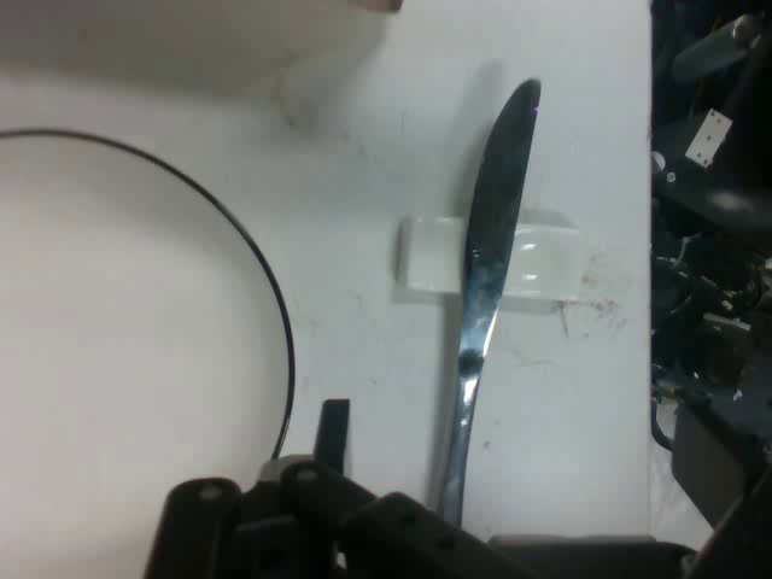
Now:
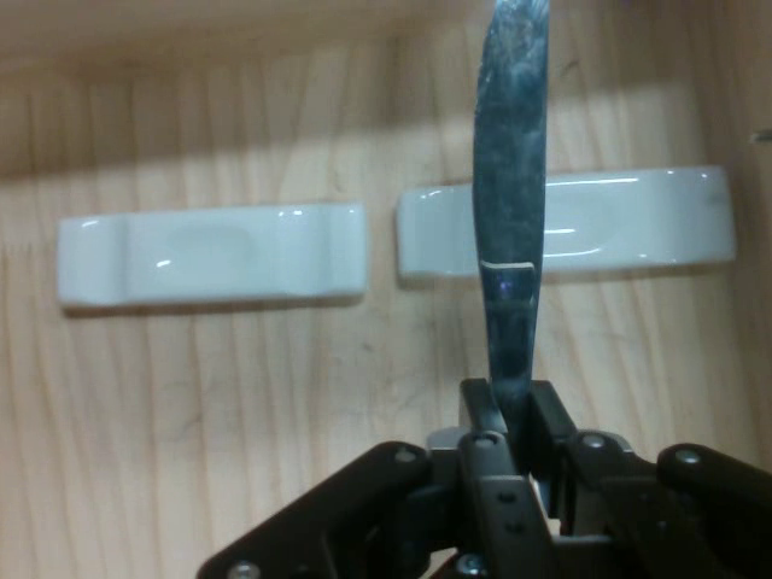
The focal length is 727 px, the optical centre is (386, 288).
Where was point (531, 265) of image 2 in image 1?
moved
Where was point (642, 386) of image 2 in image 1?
out of view
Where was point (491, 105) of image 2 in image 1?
moved
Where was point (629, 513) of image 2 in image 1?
on the gripper
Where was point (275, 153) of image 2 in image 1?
out of view
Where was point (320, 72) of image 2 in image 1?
out of view
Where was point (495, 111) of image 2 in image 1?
moved
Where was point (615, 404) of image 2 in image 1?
out of view
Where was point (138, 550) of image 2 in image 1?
out of view
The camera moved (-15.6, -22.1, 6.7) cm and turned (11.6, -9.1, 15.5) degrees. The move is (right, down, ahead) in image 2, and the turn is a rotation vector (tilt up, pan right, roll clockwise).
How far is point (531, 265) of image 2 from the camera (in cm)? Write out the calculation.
Same point in image 1: it moved, so can't triangulate
Depth ~ 17.4 cm
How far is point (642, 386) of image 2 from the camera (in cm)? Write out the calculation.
Same point in image 1: out of view, so can't triangulate
Depth ~ 25.0 cm
